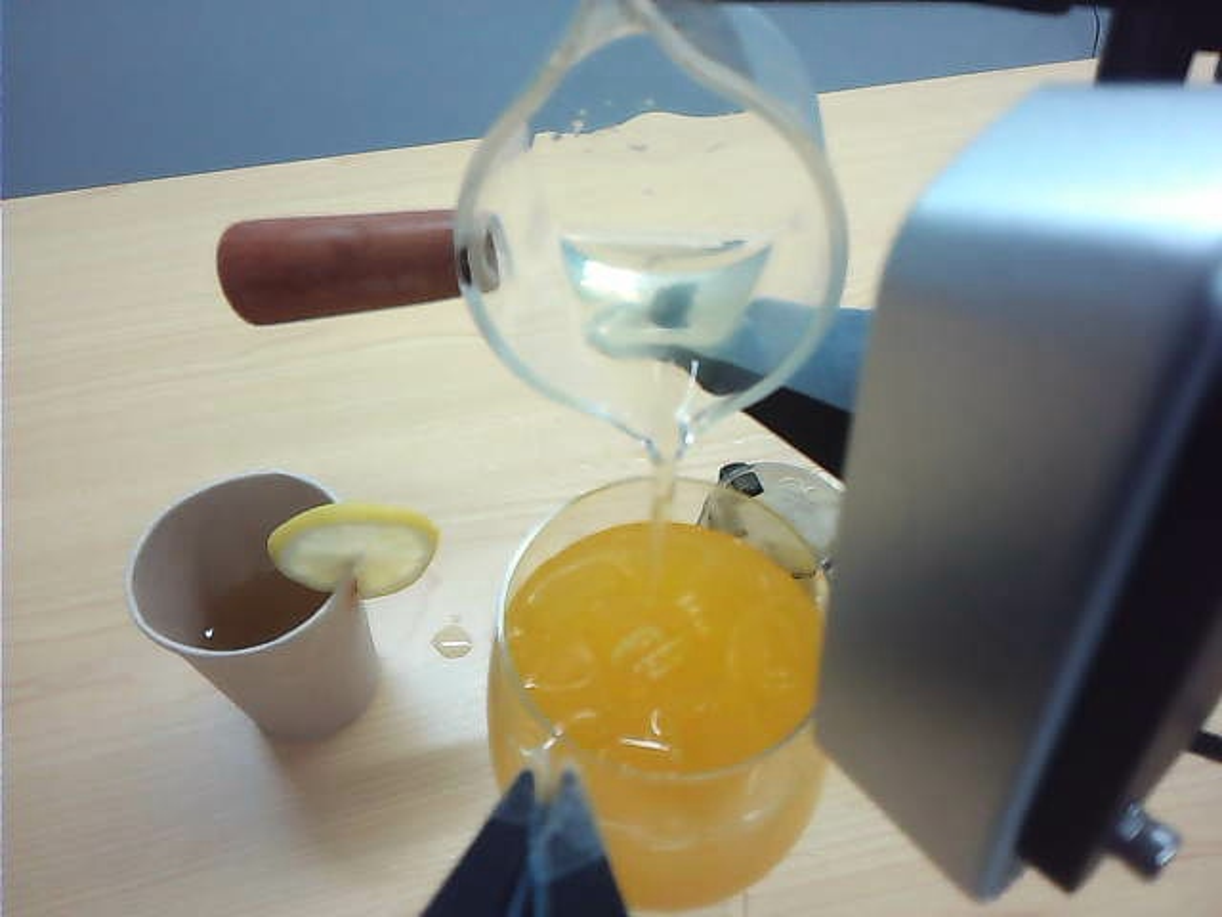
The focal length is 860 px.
The maximum extent of the lemon slice is roughly 5 centimeters.
Lengthwise, the reddish-brown handle nub comes in at around 4 centimeters.
The reddish-brown handle nub appears at a camera distance of 15 centimeters.
